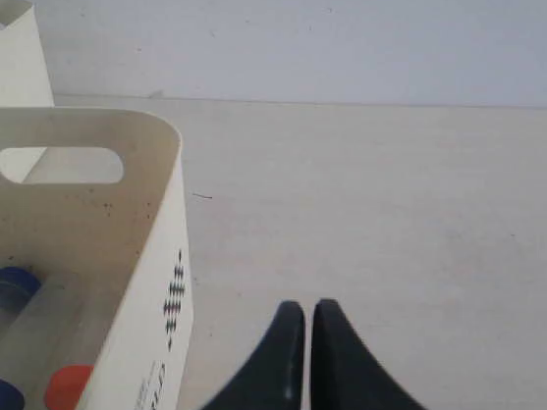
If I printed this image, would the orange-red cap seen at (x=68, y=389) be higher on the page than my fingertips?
no

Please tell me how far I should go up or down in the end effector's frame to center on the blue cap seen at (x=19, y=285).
down by 0.102 meters

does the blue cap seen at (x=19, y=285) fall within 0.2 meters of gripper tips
no

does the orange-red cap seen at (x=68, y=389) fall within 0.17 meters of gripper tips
no

